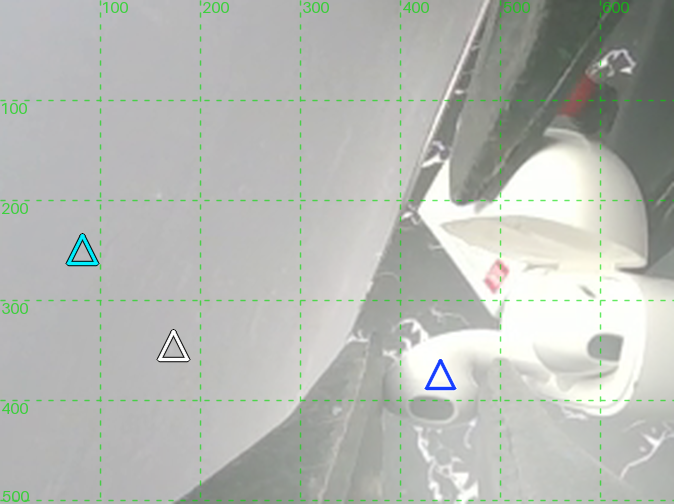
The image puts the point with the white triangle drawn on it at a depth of 56 centimeters.
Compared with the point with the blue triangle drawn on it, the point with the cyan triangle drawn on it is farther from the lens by 40 centimeters.
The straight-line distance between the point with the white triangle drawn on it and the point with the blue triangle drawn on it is 45 centimeters.
